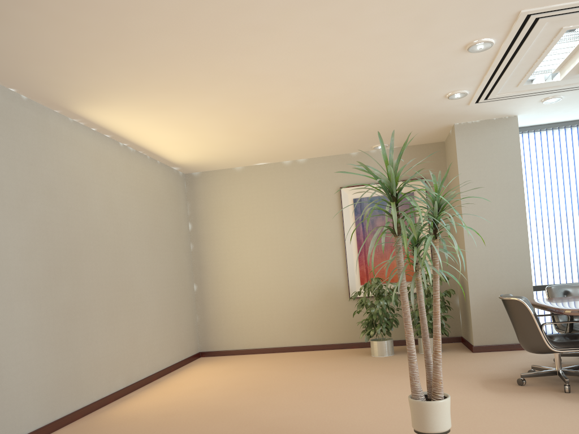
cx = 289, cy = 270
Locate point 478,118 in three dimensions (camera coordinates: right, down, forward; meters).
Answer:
(2.46, -1.96, 6.48)

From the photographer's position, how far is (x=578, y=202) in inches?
277

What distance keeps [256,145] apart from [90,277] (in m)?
2.89

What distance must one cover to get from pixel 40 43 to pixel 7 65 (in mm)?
511

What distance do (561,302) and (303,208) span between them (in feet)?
13.7

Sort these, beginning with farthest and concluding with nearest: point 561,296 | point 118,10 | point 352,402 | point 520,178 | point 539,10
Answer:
point 520,178 → point 561,296 → point 352,402 → point 539,10 → point 118,10

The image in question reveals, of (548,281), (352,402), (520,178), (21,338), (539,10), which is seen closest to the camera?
(539,10)

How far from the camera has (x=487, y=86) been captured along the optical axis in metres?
5.25

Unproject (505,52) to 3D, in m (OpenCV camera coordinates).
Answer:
(1.92, -1.93, 4.43)

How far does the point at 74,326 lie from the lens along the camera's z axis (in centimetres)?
495

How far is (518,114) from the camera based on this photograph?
21.1 feet

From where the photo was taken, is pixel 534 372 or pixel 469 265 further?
pixel 469 265

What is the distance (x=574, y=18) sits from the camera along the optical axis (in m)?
3.91

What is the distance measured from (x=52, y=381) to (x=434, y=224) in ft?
11.9

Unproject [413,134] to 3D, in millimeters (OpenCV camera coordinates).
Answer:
(1740, -1897, 6990)

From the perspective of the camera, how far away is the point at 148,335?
21.3ft

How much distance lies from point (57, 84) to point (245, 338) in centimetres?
482

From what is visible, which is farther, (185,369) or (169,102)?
(185,369)

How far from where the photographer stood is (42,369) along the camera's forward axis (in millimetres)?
4426

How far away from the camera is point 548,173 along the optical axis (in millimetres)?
7125

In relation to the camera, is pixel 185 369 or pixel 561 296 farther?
pixel 185 369

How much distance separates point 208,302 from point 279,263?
53.2 inches

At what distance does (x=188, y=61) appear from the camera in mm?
4077
